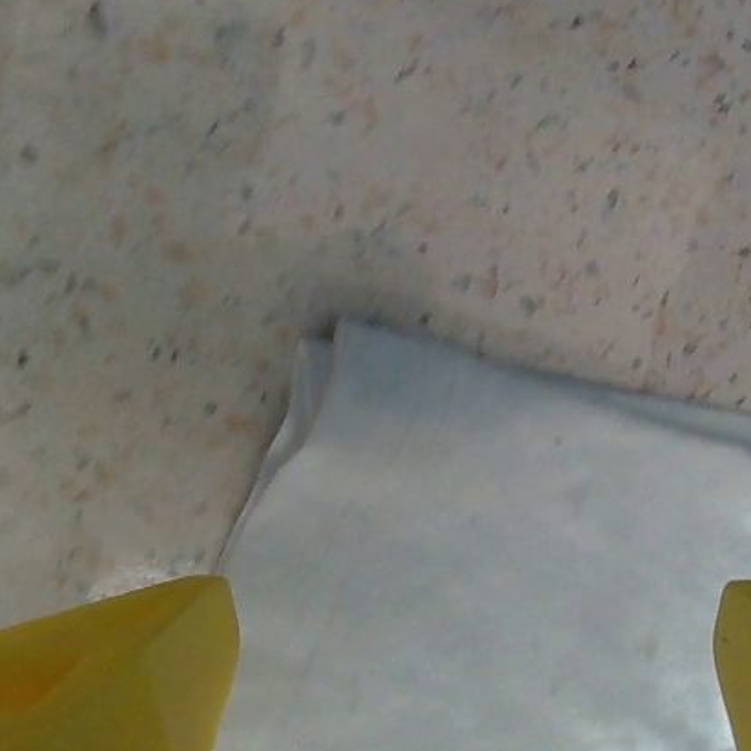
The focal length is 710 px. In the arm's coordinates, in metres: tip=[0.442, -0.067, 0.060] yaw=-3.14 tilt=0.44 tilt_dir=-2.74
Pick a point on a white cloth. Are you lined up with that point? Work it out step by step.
White cloth: at (483, 555)
Going straight down, the gripper lands at: (377, 465)
Offset right in the picture ≈ 0.022 m
Offset up in the picture ≈ -0.025 m
Picture right, in the arm's axes = (cos(yaw), sin(yaw)) = (cos(-3.14), sin(-3.14)) = (-1.000, -0.002)
Picture up, in the arm's axes = (-sin(yaw), cos(yaw)) = (0.002, -1.000)
Move = offset right * picture right + offset up * picture up = 0.022 * (-1.000, -0.002) + (-0.025) * (0.002, -1.000) = (-0.022, 0.025) m
Goal = tip + move = (0.442, -0.067) + (-0.022, 0.025) = (0.420, -0.042) m
Length of the move = sqrt((-0.022)^2 + 0.025^2) = 0.033 m
Lined up (within 0.02 m)? 0.033 >= 0.02, so no
